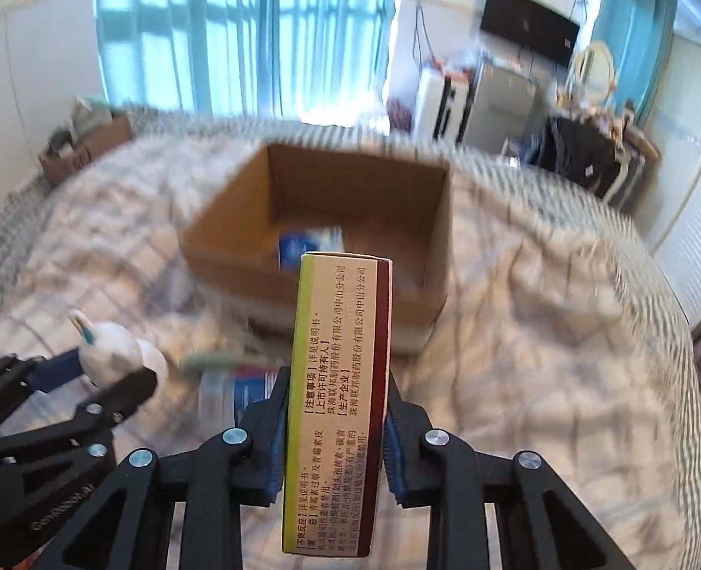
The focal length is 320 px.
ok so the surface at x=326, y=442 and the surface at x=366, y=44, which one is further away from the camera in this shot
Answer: The surface at x=366, y=44.
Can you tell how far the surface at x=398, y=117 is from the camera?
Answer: 1.915 meters.
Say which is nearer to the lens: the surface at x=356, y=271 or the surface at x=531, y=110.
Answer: The surface at x=356, y=271.
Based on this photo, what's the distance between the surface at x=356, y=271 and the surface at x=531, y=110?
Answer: 2.252 meters.
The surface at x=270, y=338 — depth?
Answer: 0.300 meters.
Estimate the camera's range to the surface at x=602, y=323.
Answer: 0.266 meters.
